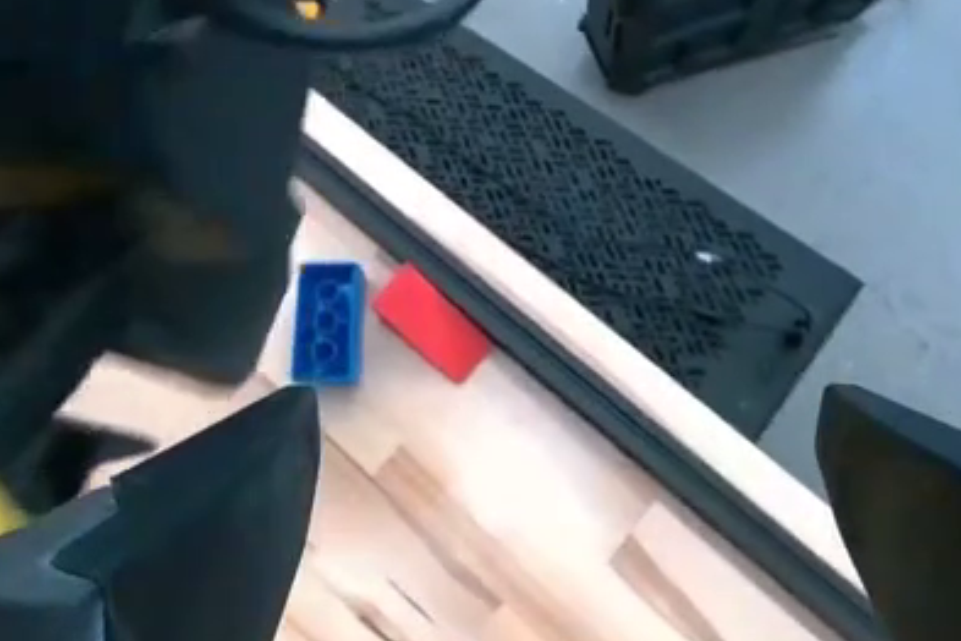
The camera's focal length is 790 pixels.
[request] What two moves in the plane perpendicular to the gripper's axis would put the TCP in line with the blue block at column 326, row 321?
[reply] Left by 0.10m and down by 0.11m
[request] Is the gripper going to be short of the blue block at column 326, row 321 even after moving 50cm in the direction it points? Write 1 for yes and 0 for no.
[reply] 0
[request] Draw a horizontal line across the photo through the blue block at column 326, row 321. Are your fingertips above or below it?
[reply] Below
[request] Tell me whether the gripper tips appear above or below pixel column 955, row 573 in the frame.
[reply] Above
